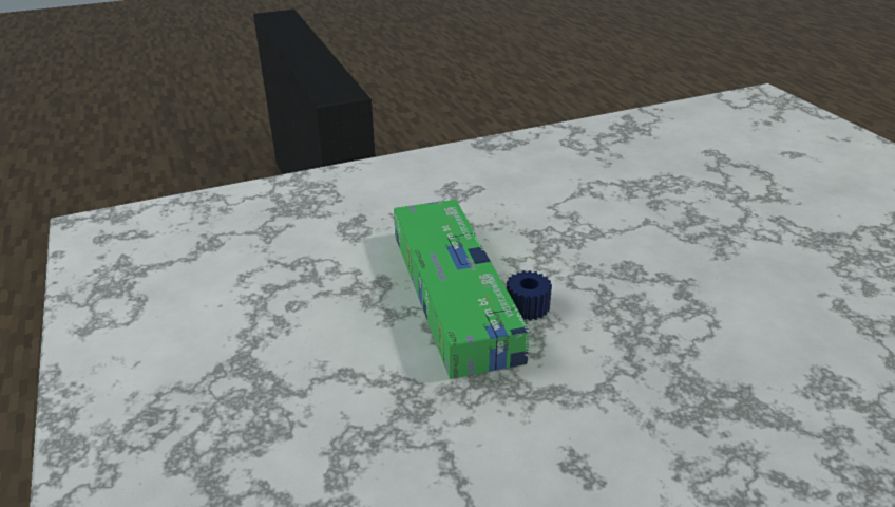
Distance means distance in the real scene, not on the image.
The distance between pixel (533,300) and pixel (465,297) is 2.1 in.
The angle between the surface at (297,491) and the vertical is 90 deg.
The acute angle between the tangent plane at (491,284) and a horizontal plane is 0 deg.
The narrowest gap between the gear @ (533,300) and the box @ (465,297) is 0.2 in.
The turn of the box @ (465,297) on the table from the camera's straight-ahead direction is 15 deg.
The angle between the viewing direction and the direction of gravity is 55 deg.
